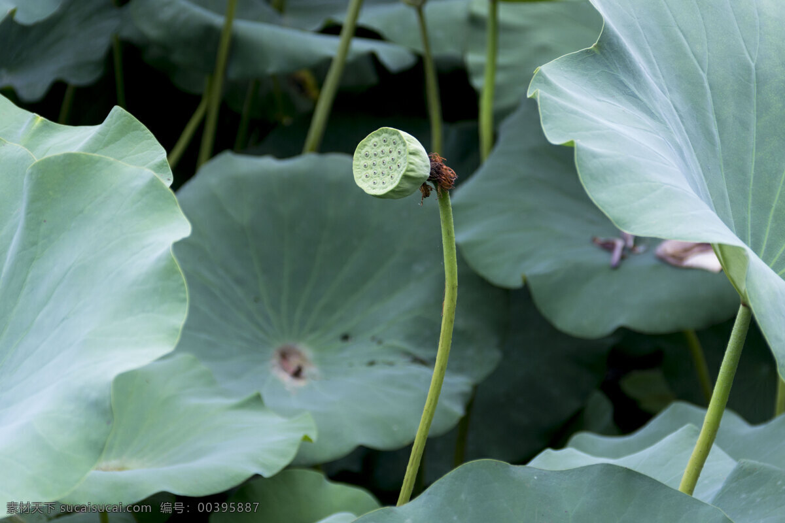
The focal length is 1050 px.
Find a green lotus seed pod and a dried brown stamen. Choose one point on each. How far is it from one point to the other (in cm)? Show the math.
Green lotus seed pod: at (390, 164), depth ≈ 108.8 cm
Dried brown stamen: at (438, 176), depth ≈ 112.4 cm
Difference in the image plane ≈ 5.2 cm
Depth difference = 112.4 − 108.8 = 3.6 cm
Distance = √(difference in the image plane² + depth difference²) = √(5.2² + 3.6²) = 6.3 cm
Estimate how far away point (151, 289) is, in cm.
112.7
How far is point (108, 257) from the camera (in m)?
1.165
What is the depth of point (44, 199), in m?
1.217
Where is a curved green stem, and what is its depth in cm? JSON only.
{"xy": [443, 346], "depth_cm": 120.5}
